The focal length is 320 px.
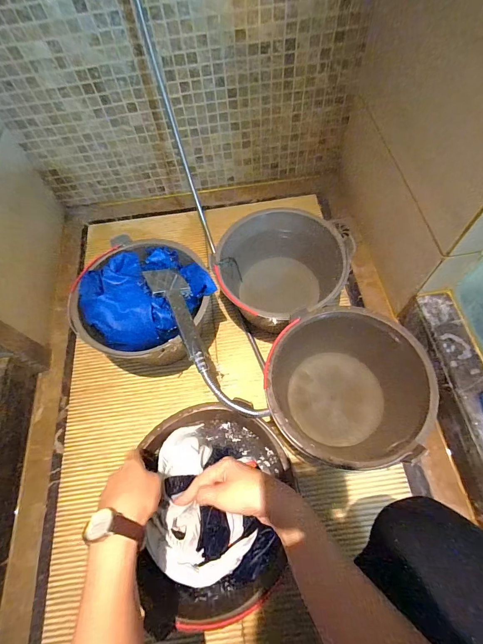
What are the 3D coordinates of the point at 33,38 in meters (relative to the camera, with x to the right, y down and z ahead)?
(-0.419, -0.572, 0.647)

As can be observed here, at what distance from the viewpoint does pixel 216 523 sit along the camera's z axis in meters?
0.430

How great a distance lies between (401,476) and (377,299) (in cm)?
43.0

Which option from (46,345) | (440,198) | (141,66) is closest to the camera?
(440,198)

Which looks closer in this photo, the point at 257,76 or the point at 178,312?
the point at 178,312

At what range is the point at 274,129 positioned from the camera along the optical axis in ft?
2.943

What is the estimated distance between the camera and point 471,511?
610 mm

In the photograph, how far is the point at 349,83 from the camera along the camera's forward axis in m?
0.805

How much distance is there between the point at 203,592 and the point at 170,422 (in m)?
0.238

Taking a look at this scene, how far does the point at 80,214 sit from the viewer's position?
104.4 centimetres

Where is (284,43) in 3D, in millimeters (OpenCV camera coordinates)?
(95, -621, 716)

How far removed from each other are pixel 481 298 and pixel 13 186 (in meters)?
1.078

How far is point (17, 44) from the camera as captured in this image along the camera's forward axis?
65.4cm

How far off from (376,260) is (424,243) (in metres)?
0.223

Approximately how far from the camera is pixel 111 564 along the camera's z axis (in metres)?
0.307

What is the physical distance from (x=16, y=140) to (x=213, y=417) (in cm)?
87.3

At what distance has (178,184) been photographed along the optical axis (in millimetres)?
1013

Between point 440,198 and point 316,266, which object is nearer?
point 440,198

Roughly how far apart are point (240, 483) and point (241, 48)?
865 millimetres

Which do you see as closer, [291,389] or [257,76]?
[291,389]

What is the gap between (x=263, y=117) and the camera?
2.825ft

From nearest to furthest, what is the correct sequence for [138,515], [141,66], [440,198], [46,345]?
[138,515] < [440,198] < [141,66] < [46,345]

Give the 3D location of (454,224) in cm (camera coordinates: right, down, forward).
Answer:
(36.4, -16.6, 54.7)
